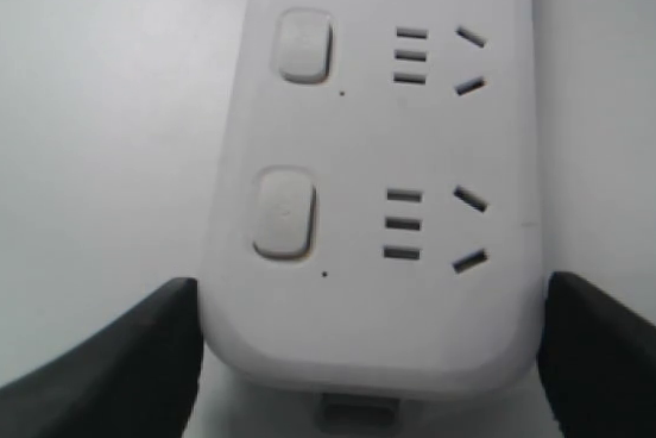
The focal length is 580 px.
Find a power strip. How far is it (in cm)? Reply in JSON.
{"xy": [372, 264], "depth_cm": 10.6}
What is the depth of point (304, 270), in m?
0.10
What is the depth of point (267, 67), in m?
0.12
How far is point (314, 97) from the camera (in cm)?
12.0
